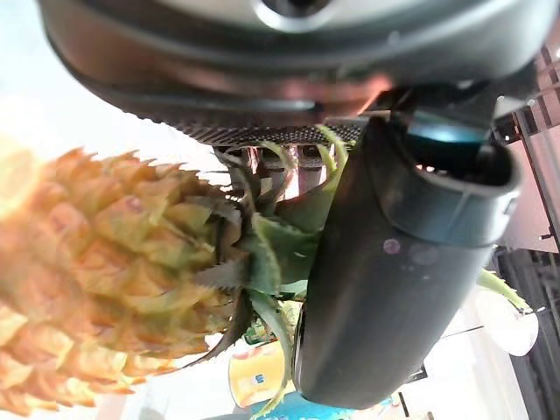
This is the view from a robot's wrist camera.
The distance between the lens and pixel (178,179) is 0.087 metres.
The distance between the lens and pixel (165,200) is 0.084 metres.
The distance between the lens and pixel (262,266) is 0.090 metres.
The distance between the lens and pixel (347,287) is 0.064 metres.
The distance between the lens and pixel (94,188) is 0.077 metres.
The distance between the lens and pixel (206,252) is 0.089 metres.
